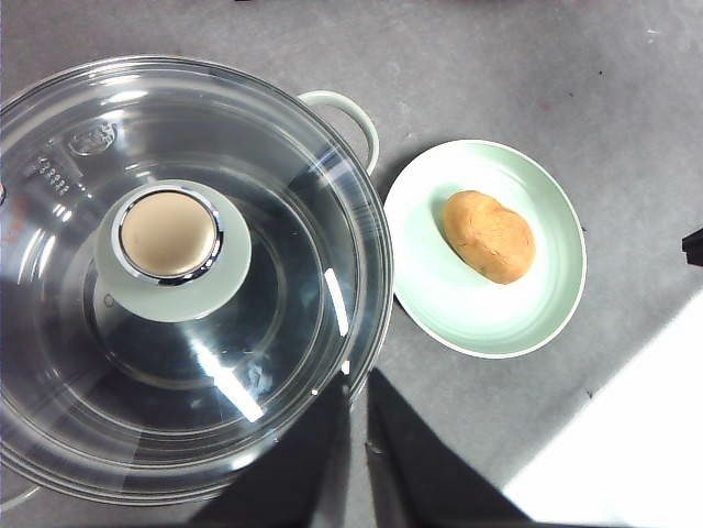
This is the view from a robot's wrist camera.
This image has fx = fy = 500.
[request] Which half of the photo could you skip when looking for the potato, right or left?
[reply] Left.
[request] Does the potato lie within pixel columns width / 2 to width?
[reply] Yes.
